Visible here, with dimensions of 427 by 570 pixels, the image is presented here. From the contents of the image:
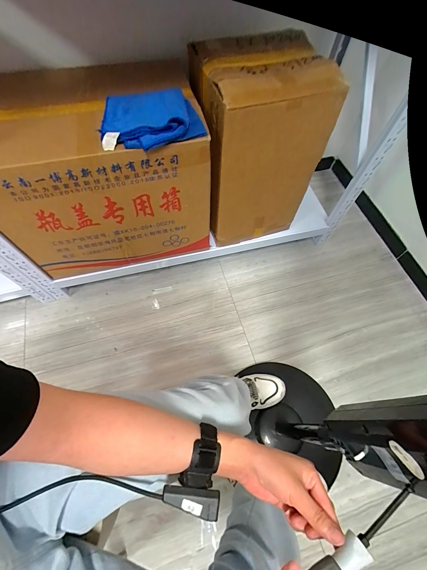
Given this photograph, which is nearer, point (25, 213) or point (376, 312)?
point (25, 213)

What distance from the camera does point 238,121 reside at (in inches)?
23.24

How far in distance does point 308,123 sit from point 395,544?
121.3 centimetres

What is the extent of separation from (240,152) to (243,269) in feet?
1.769

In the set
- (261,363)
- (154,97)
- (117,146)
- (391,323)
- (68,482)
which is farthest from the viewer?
(391,323)

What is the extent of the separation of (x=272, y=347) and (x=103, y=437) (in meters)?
0.788

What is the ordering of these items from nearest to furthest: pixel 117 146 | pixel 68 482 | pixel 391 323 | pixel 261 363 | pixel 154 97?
pixel 68 482 < pixel 117 146 < pixel 154 97 < pixel 261 363 < pixel 391 323

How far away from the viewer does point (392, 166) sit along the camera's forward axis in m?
1.105

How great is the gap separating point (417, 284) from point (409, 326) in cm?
23.7

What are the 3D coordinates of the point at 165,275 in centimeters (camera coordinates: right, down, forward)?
(-20.7, -3.9, 112.0)

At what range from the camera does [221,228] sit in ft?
3.074

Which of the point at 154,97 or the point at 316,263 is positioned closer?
the point at 154,97

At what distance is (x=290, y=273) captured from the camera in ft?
3.751

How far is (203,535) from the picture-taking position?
730mm

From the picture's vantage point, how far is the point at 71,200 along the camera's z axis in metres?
0.658

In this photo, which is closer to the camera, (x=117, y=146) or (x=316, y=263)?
(x=117, y=146)

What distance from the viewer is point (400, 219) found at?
1158mm

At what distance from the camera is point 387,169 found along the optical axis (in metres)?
1.121

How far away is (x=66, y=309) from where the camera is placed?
1042 mm

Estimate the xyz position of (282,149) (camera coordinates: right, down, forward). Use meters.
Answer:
(0.185, -0.363, 0.694)

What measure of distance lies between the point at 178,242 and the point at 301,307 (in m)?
0.570

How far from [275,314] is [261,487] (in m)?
0.775

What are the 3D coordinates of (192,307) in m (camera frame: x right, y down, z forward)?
(-0.086, 0.092, 1.059)
